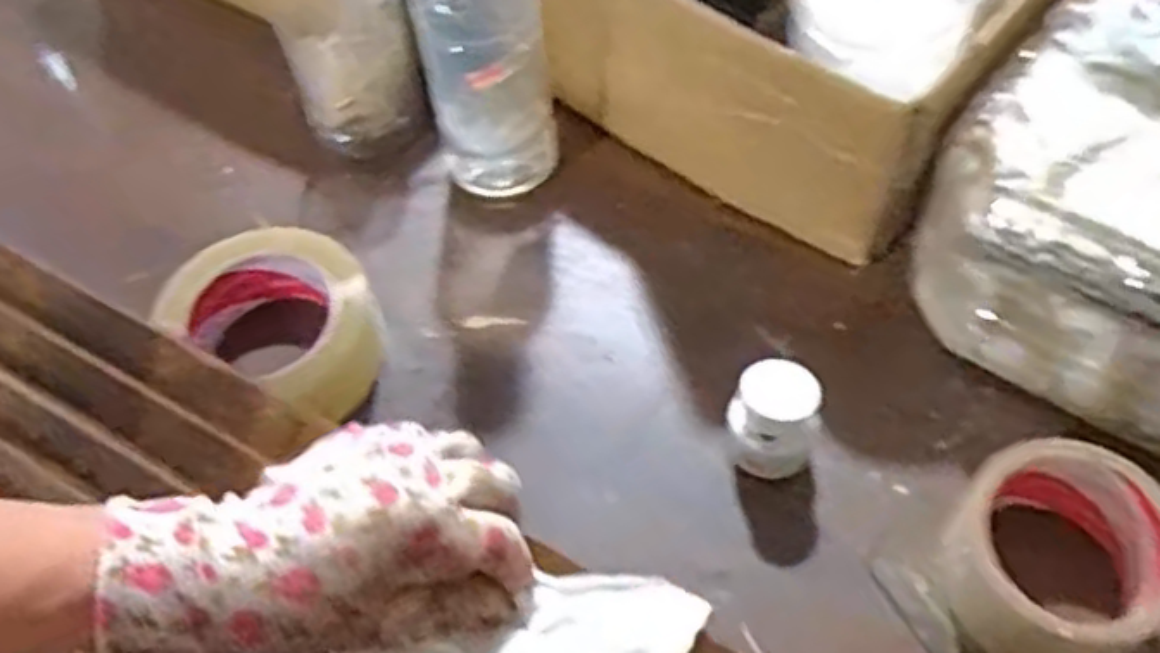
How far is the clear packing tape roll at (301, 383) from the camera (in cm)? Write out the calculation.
Opposite edges: (183, 263), (378, 377)
Real size ≈ 12.2 cm
Size in pixels = √((378 − 183)² + (377 − 263)²) = 226 px
Focal length ≈ 1060 px
Distance = focal length × real size ÷ size in pixels = 1060 × 12.2 ÷ 226 = 57.2 cm
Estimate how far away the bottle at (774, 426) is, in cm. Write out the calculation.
Opposite edges: (774, 358), (774, 480)
Real size ≈ 5.9 cm
Size in pixels = 480 − 358 = 122 px
Distance = focal length × real size ÷ size in pixels = 1060 × 5.9 ÷ 122 = 51.3 cm
